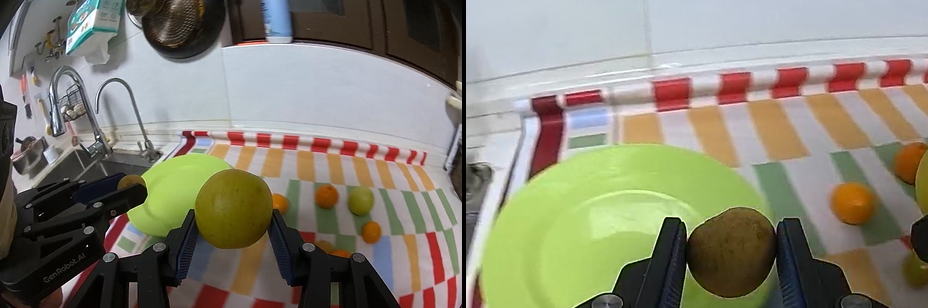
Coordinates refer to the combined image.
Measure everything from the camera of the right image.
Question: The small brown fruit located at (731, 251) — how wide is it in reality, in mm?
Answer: approx. 27 mm

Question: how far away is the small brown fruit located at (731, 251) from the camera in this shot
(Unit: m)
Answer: approx. 0.108 m

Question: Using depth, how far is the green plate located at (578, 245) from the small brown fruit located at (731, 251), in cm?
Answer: approx. 21.7 cm

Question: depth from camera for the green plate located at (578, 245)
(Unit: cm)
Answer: approx. 28.2 cm

